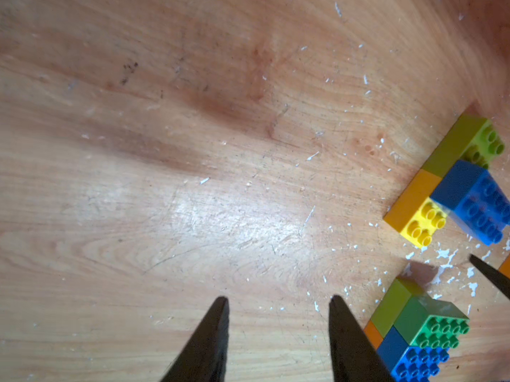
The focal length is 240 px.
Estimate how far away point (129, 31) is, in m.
0.102
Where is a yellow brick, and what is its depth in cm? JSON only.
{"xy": [415, 217], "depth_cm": 17.6}
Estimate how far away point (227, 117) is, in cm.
12.7
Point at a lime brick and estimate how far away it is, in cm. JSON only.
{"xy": [472, 142], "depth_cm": 16.9}
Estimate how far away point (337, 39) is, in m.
0.132
